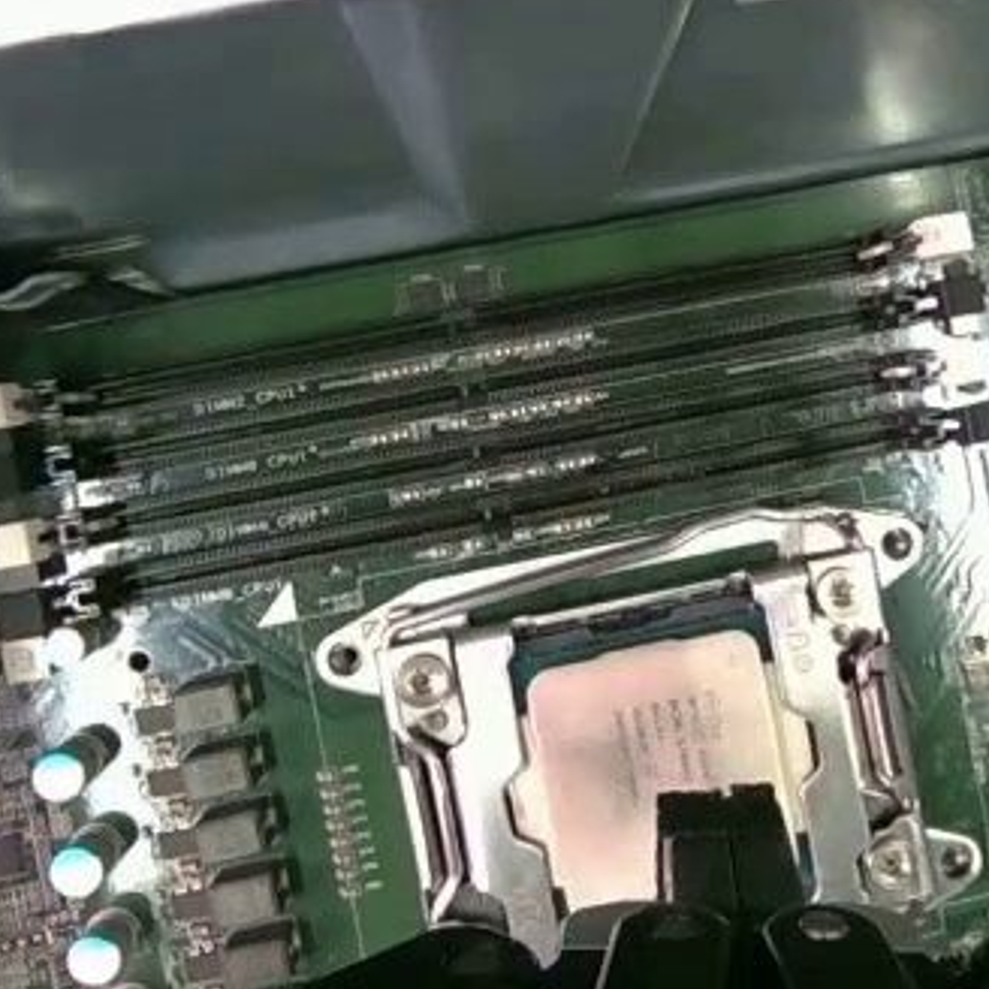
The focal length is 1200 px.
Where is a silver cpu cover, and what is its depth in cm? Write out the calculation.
Location: (547, 722)
Endpoints: (406, 788), (899, 699)
Size in the image = sqrt((899 - 406)**2 + (788 - 699)**2) = 501 px
True size ~ 8.2 cm
Depth = focal length * true size / size in the image = 1200 * 8.2 / 501 = 19.6 cm
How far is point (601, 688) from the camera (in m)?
0.192
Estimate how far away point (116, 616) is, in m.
0.191
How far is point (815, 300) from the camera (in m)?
0.203
